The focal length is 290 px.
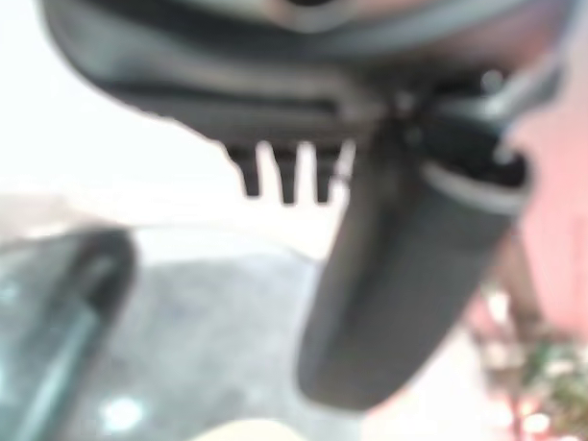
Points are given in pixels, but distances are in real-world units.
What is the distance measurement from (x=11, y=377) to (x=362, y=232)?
0.430 ft

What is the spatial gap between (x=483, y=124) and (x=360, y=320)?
43 millimetres

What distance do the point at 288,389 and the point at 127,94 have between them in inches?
8.16

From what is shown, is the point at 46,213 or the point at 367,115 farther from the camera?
the point at 46,213

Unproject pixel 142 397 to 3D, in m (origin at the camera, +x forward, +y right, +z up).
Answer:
(0.133, -0.068, -0.080)

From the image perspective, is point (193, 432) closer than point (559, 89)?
No

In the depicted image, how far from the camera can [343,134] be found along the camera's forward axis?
6.0 cm

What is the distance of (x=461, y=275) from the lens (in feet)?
0.162

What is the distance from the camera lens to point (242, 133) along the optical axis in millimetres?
65

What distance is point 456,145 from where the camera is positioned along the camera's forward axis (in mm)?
49

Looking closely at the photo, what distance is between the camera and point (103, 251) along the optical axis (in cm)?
13.3

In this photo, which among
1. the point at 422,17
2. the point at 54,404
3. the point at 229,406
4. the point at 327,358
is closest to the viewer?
the point at 422,17

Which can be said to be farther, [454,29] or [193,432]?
[193,432]

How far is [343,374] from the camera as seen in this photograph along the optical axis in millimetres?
72

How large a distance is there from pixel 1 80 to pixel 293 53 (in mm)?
450

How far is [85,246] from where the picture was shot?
0.129 metres

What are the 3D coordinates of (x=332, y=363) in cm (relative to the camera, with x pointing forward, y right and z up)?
(7.1, 1.0, -3.6)

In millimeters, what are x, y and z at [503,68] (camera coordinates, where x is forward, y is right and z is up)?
(45, 33, 24)

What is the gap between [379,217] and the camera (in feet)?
0.171

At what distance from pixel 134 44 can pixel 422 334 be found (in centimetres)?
7.2

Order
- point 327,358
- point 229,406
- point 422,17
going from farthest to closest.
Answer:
point 229,406 > point 327,358 > point 422,17

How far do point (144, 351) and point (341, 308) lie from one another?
118mm

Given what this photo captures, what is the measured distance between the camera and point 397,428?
0.350 metres
